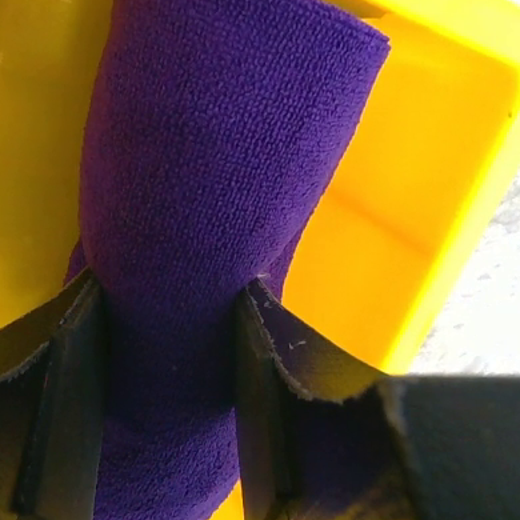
Tell me whether the tray at pixel x=471, y=114 is left or right of the end effector. Use a full sentence.
=> To center on the tray at pixel x=471, y=114, the arm must translate right.
What is the lateral distance, with direction, from the gripper tips to the rolled purple towel at pixel x=224, y=140 in centimetres? Use a full sentence.
=> The side offset from the fingertips to the rolled purple towel at pixel x=224, y=140 works out to 1.2 cm right.
How much further along its pointing direction must the tool tip go to reach the level of the tray at pixel x=471, y=114 in centimetres? Use a full sentence.
=> For the fingertips to be even with the tray at pixel x=471, y=114, the arm must advance 2.5 cm.
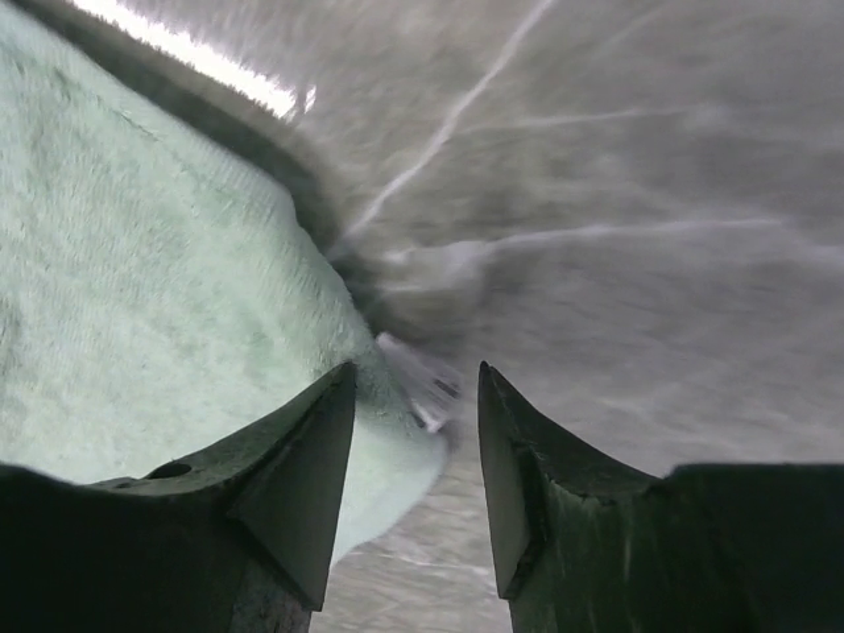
What is the lateral distance, with direction, from the gripper tips to the small white label at pixel x=420, y=383 in centimetres? Use a full sentence.
=> The side offset from the fingertips to the small white label at pixel x=420, y=383 works out to 0.1 cm right.
How much further along its pointing direction must the tool tip go to reach the level of the small white label at pixel x=420, y=383 in centimetres? Use a full sentence.
=> For the fingertips to be even with the small white label at pixel x=420, y=383, the arm must advance 1.1 cm.
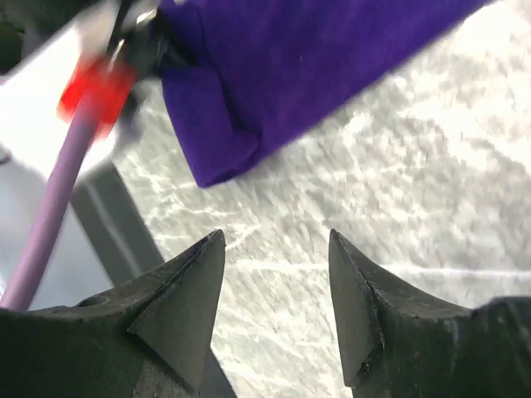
What is the lateral distance, with direction, from the gripper tips to the red tag at pixel x=92, y=88 in centimetres? Use a full sentence.
=> The side offset from the fingertips to the red tag at pixel x=92, y=88 works out to 7.3 cm left.
How much further along its pointing direction must the tool tip go to reach the level of the red tag at pixel x=92, y=88 in centimetres? Use a full sentence.
=> For the fingertips to be even with the red tag at pixel x=92, y=88, the arm must advance 3.9 cm.
